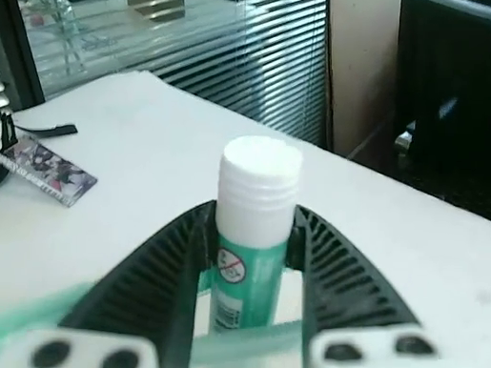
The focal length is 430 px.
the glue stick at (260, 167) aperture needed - 0.020 meters
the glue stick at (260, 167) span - 0.061 meters
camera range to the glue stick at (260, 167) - 0.118 meters
